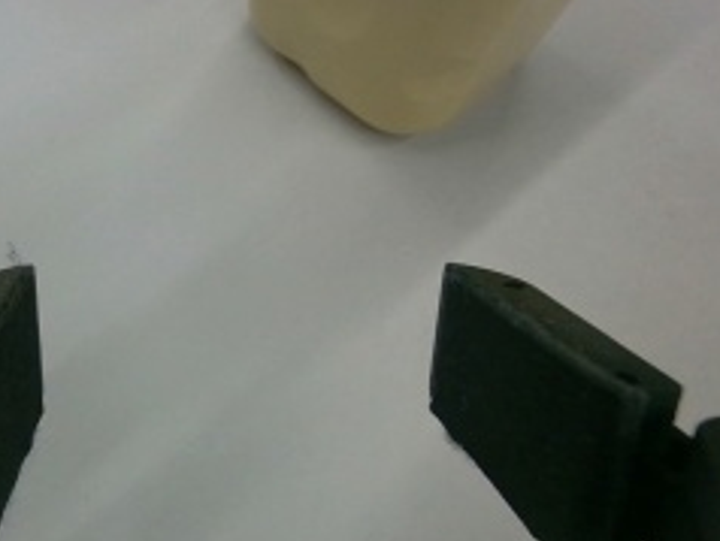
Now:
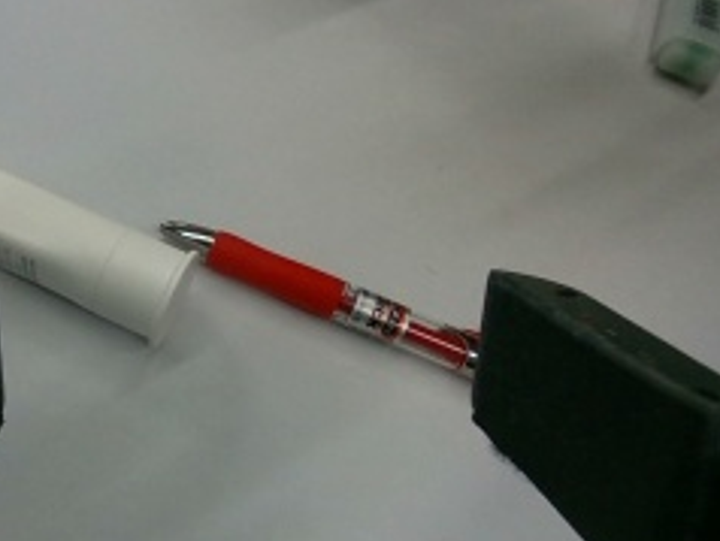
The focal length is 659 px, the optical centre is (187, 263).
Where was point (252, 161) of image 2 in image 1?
[392, 537]
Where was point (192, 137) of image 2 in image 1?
[310, 515]
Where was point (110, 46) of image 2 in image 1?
[180, 383]
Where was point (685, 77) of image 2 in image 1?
out of view
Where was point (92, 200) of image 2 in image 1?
out of view
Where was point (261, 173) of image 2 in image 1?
out of view
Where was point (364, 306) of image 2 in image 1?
out of view
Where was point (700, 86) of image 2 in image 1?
out of view
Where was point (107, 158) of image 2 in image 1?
out of view
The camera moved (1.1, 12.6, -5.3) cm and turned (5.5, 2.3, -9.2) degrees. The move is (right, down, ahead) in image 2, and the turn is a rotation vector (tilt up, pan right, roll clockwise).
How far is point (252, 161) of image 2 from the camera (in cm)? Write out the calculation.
Match in image 1: (392, 537)
Lens distortion: small
Corrected for the turn = (392, 537) rotated by (-5.5, -2.3, 9.2) degrees = (319, 640)
Parallax in y = 640 - 161 = 479 px
Pixels from centre = 640 - 263 = 377 px
Depth = (focal length * move down - pixels from centre * move ahead) / parallax = (659 * 12.6 - 377 * (-5.3)) / 479 = (8303.4 - (-1998.1)) / 479 = 10301.5 / 479 = 21.5 cm
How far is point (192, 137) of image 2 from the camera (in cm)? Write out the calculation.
Match in image 1: (310, 515)
Lens distortion: small
Corrected for the turn = (310, 515) rotated by (-5.5, -2.3, 9.2) degrees = (239, 604)
Parallax in y = 604 - 137 = 467 px
Pixels from centre = 604 - 263 = 341 px
Depth = (focal length * move down - pixels from centre * move ahead) / parallax = (659 * 12.6 - 341 * (-5.3)) / 467 = (8303.4 - (-1807.3)) / 467 = 10110.7 / 467 = 21.7 cm
